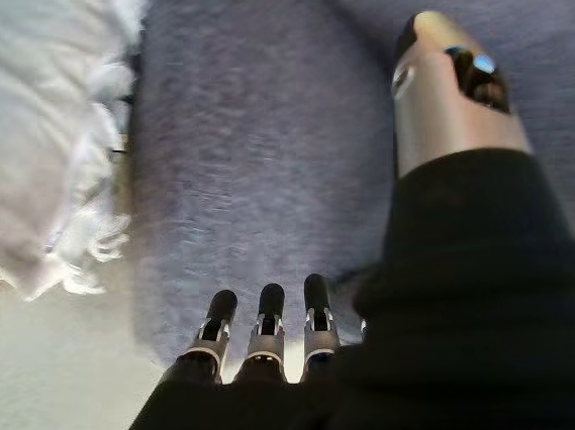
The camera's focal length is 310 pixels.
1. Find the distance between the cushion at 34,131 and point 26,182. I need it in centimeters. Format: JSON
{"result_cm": 5}
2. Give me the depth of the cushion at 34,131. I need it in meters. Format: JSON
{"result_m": 0.28}
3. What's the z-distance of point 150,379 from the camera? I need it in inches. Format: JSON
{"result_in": 22}
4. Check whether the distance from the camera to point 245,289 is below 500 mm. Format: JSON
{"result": true}
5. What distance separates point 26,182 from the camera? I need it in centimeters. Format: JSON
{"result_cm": 27}
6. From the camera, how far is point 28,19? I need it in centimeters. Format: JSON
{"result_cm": 29}
